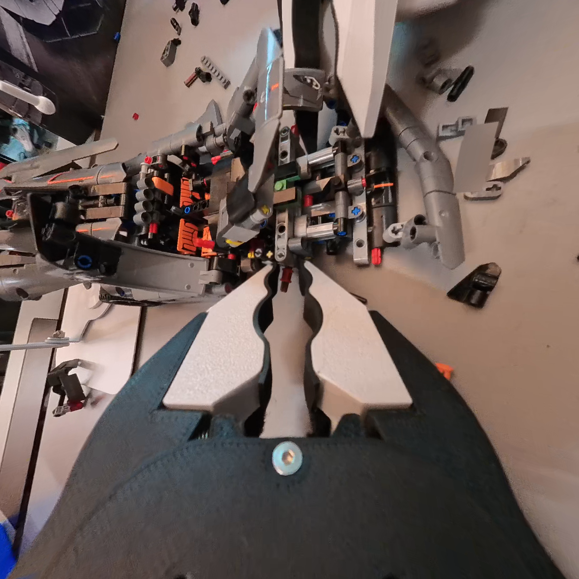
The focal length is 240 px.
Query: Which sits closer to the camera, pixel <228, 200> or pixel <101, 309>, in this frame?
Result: Closer: pixel <228, 200>
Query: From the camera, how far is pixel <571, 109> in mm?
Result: Around 109 mm.
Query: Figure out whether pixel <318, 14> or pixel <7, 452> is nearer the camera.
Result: That's pixel <318, 14>.
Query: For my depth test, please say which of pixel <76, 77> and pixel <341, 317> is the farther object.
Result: Pixel <76, 77> is further.
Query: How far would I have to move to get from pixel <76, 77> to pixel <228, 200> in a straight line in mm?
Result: Roughly 427 mm in a straight line.
